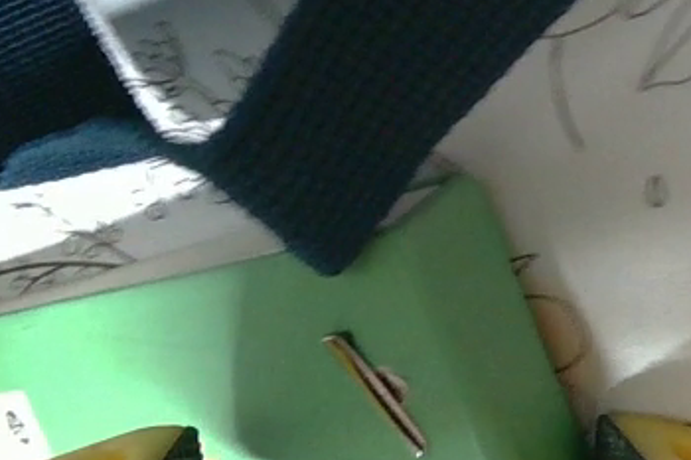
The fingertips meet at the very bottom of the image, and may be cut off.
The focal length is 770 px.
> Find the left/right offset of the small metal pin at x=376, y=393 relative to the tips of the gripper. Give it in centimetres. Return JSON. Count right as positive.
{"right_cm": -0.2}
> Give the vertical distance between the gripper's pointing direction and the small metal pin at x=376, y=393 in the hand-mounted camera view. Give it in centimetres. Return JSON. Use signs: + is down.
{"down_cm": -1.4}
